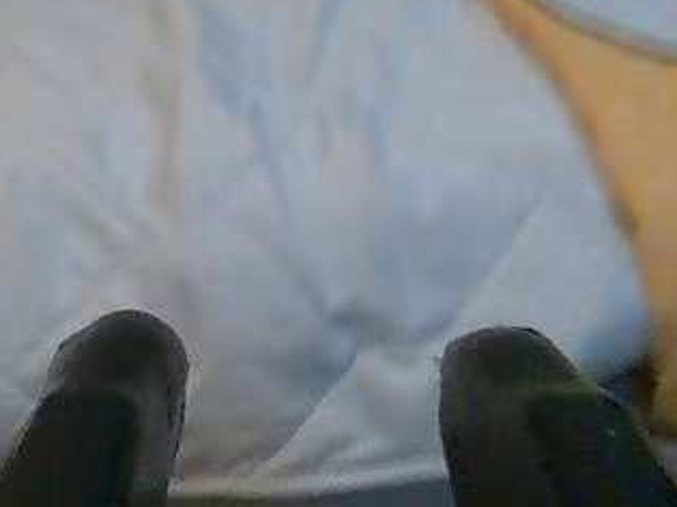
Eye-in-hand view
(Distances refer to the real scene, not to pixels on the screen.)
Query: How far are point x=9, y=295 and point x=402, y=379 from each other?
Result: 173 mm
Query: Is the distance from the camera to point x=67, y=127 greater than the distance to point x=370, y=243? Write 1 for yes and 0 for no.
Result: 1
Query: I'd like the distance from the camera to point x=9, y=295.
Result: 368 mm
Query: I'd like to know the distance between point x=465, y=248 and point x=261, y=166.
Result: 101 mm
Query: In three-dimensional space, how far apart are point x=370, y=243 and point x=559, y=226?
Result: 83 mm
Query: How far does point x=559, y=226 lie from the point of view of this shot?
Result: 392 mm
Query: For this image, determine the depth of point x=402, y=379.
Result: 371 mm
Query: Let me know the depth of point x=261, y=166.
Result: 408 mm
